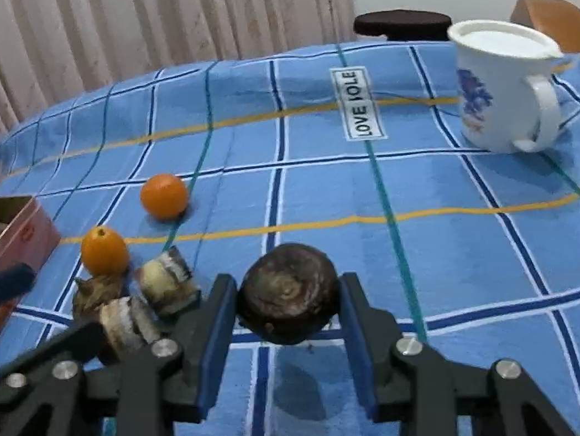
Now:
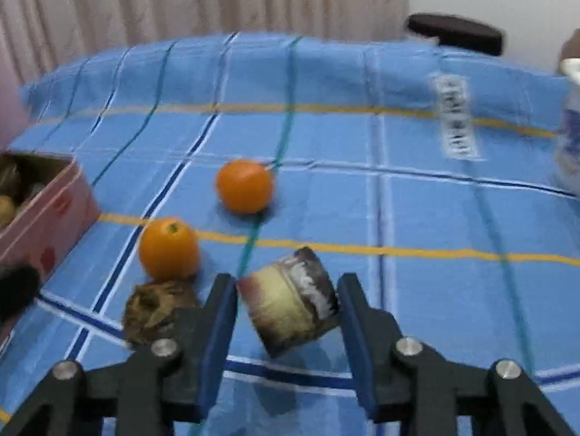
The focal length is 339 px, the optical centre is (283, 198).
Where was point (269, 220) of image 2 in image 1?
[185, 220]
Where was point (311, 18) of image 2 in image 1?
[258, 37]
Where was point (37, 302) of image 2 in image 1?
[15, 314]
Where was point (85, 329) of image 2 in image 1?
[49, 324]
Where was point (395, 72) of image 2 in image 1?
[296, 76]
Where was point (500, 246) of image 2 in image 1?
[389, 209]
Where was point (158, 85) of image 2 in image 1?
[103, 125]
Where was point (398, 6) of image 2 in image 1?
[344, 10]
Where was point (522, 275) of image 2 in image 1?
[409, 231]
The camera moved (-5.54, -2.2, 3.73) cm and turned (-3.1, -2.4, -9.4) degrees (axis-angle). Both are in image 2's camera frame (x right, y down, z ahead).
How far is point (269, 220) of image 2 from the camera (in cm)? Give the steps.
Same point in image 1: (185, 220)
Lens distortion: small
Corrected for the turn = (185, 220) rotated by (3.1, 2.4, 9.4) degrees = (199, 187)
Disparity in x = 199 - 269 = -70 px
Pixels from centre = 199 - 283 = -84 px
Depth = (focal length * move right - pixels from centre * move ahead) / disparity = (339 * (-5.54) - (-84) * 3.73) / (-70) = (-1878.06 - (-313.32)) / (-70) = -1564.74 / (-70) = 22.4 cm
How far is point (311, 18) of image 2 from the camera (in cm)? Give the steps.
Same point in image 1: (258, 37)
Lens distortion: too large to triangulate
Depth by eye: about 156.7 cm
